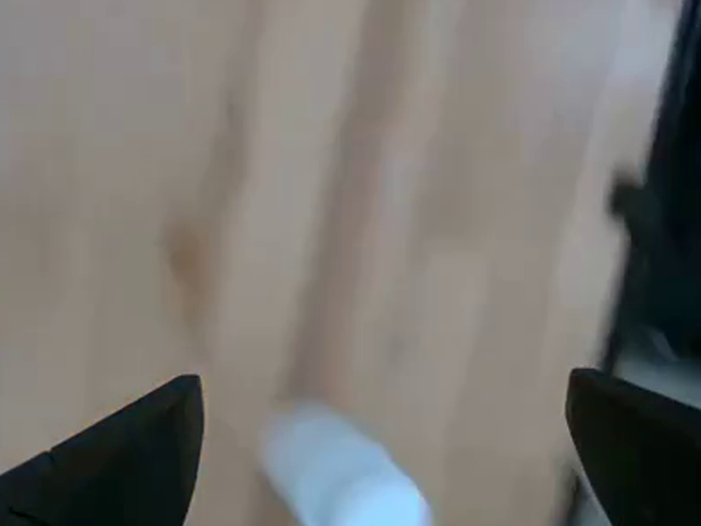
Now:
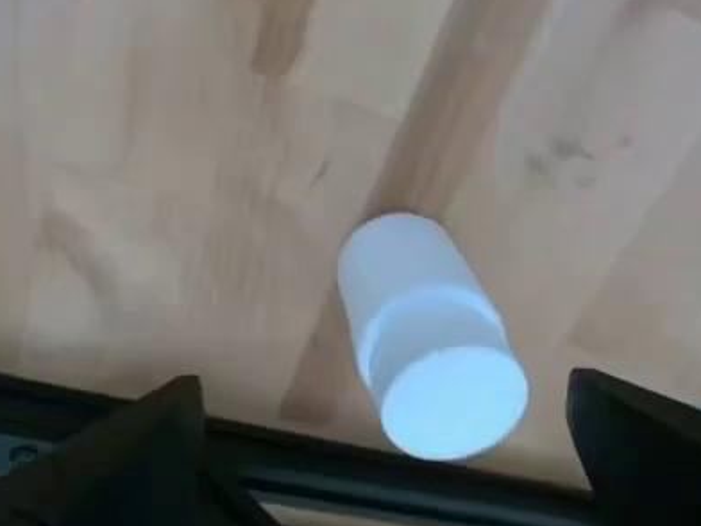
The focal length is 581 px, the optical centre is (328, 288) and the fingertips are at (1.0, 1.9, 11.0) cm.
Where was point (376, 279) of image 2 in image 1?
[298, 451]
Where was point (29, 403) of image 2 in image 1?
out of view
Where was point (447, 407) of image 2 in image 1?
out of view
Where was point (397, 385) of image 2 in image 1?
[338, 518]
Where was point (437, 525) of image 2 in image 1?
out of view
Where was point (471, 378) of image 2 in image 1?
[389, 505]
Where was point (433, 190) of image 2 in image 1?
[320, 379]
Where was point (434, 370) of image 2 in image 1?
[360, 500]
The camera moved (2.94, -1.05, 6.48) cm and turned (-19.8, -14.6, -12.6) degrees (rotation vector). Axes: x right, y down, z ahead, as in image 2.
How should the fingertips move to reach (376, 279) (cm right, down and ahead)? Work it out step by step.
In image 1: (298, 451)
Lens distortion: small
Without the rotation = (298, 451) rotated by (19.8, 14.6, 12.6) degrees = (434, 254)
Shift in x = 434 − 376 = 58 px
Pixels from centre = 434 − 328 = 106 px
Depth = (focal length × move right − pixels from centre × move ahead) ÷ shift = (581 × 2.94 − 106 × 6.48) ÷ 58 = (1708.14 − 686.88) ÷ 58 = 1021.26 ÷ 58 = 17.6 cm
Right of the camera = (x − centre x) × depth ÷ focal length = (376 − 328) × 17.6 ÷ 581 = 1.5 cm
Down from the camera = (y − centre y) × depth ÷ focal length = (279 − 288) × 17.6 ÷ 581 = -0.3 cm
Offset = (right, down, depth) − fingertips = (1.5, -0.3, 17.6) − (1.0, 1.9, 11.0) = (0.5, -2.2, 6.6) cm
Between the fingers? no
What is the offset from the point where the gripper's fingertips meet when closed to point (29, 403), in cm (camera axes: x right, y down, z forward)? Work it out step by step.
In image 1: out of view, so can't triangulate
Depth ≈ 20.1 cm
Right of the camera = (x − centre x) × depth ÷ focal length = (29 − 328) × 20.1 ÷ 581 = -10.3 cm
Down from the camera = (y − centre y) × depth ÷ focal length = (403 − 288) × 20.1 ÷ 581 = 4.0 cm
Offset = (right, down, depth) − fingertips = (-10.3, 4.0, 20.1) − (1.0, 1.9, 11.0) = (-11.3, 2.1, 9.1) cm
Between the fingers? no
